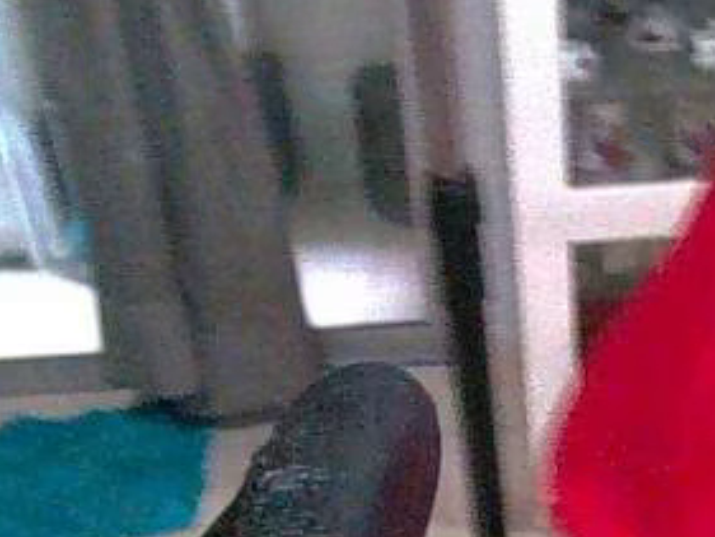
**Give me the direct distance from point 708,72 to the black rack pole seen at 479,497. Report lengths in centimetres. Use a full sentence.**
Taking depth into account, point 708,72 and the black rack pole seen at 479,497 are 59.0 centimetres apart.

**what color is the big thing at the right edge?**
bright red

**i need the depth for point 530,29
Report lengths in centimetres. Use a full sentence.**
The distance from the camera to point 530,29 comes out to 96.1 centimetres.

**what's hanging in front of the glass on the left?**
a grey curtain

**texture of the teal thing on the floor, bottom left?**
fuzzy, shaggy looking

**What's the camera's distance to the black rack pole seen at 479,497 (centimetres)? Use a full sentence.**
The black rack pole seen at 479,497 is at a depth of 58.9 centimetres.

